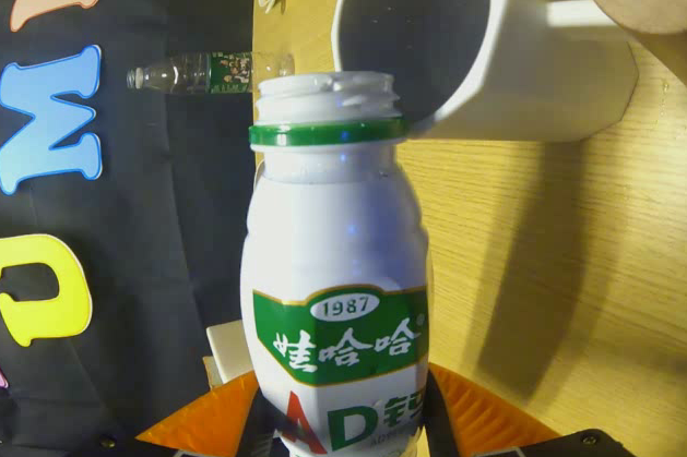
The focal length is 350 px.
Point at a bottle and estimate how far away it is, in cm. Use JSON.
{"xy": [336, 283], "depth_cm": 8.1}
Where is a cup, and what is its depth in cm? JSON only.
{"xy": [518, 59], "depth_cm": 7.4}
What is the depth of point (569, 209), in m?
0.160
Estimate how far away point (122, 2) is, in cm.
53.7
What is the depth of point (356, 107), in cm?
7.9
